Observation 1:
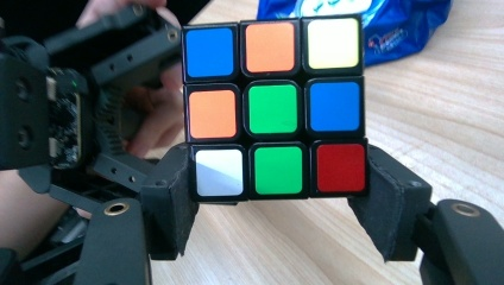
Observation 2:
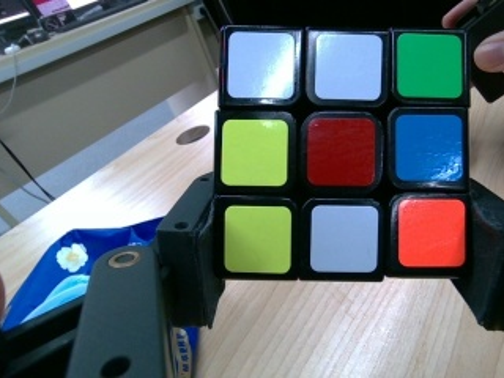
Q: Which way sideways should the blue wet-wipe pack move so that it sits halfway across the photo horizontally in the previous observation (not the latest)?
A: left
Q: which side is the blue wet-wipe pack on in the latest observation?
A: left
